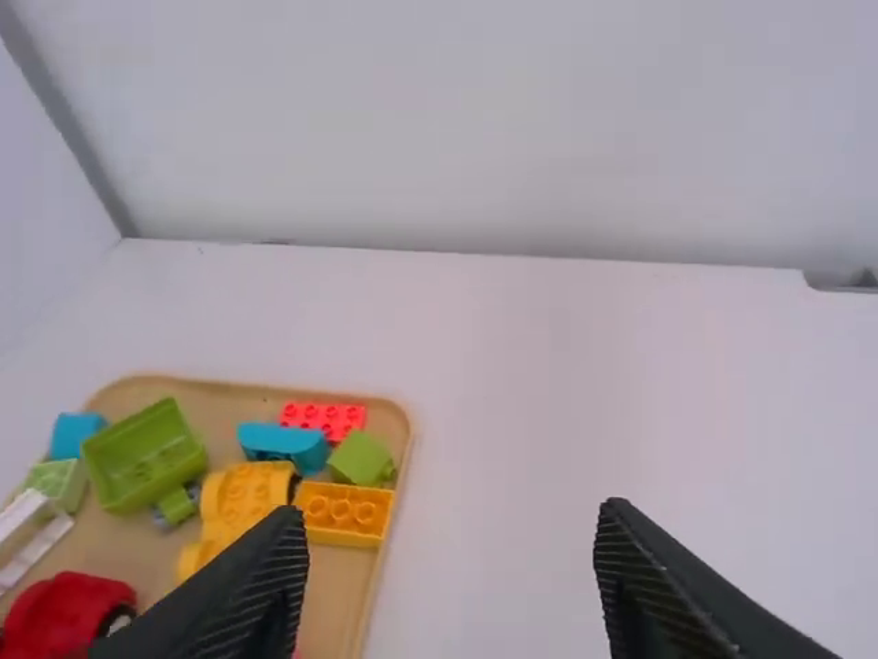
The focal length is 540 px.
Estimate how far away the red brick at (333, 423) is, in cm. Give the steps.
Physical size: about 6.4 cm
Opposite edges: (280, 421), (365, 425)
Size in pixels = sqrt((365 - 280)^2 + (425 - 421)^2) = 85 px
Depth = focal length * physical size / size in pixels = 540 * 6.4 / 85 = 40.7 cm
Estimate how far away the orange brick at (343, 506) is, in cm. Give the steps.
Physical size: about 3.6 cm
Opposite edges: (339, 545), (346, 485)
Size in pixels = sqrt((346 - 339)^2 + (545 - 485)^2) = 60 px
Depth = focal length * physical size / size in pixels = 540 * 3.6 / 60 = 32.4 cm
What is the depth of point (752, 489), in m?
0.348
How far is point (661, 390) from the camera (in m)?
0.410
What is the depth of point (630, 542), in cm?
7.9
